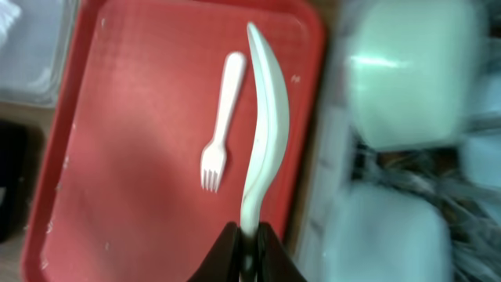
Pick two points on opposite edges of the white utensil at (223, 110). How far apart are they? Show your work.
Physical size ≈ 15.9 cm
Endpoints: (207, 189), (236, 52)
Size in pixels = √((236 - 207)² + (189 - 52)²) = 140 px
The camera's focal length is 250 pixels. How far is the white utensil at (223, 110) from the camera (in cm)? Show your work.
Depth = focal length · physical size / size in pixels = 250 · 15.9 / 140 = 28.4 cm
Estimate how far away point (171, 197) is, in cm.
29.7
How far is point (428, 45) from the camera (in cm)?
14.4
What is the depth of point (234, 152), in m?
0.289
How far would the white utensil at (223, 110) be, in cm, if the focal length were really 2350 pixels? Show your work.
Depth = focal length · physical size / size in pixels = 2350 · 15.9 / 140 = 266.9 cm
